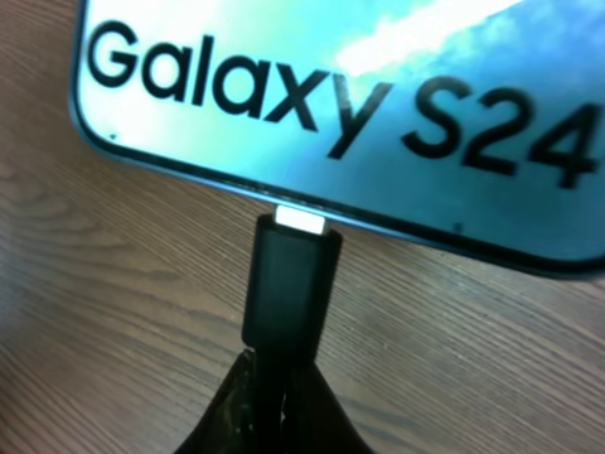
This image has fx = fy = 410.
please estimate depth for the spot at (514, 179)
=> approximately 4.4 cm
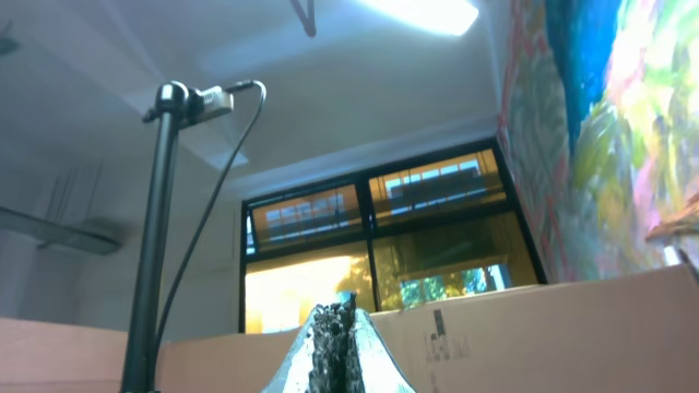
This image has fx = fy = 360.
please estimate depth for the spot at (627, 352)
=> approximately 80.0 cm
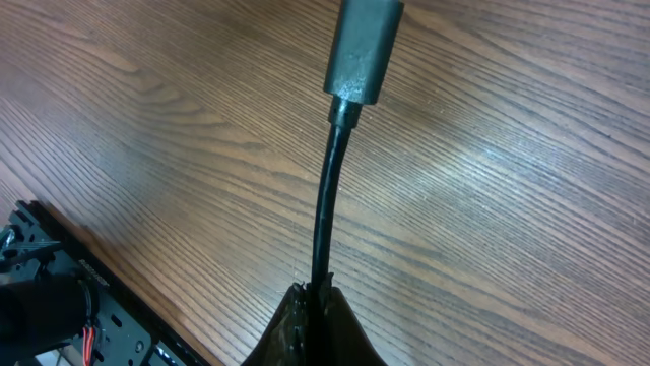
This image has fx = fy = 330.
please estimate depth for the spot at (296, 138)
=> approximately 29.6 cm
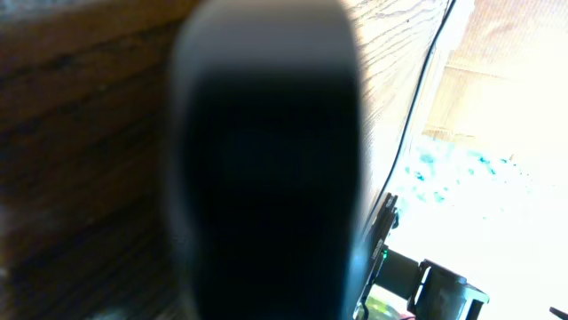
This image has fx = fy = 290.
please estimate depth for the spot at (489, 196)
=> approximately 90.2 cm
